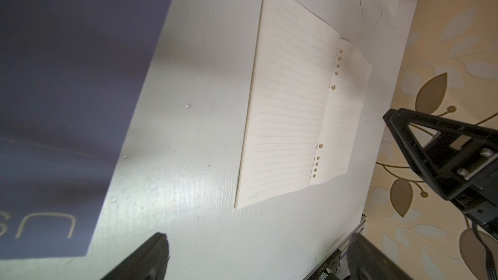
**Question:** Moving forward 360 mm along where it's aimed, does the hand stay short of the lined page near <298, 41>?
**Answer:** No.

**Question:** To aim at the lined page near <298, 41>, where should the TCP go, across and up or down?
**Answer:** 45 mm to the right / 86 mm up.

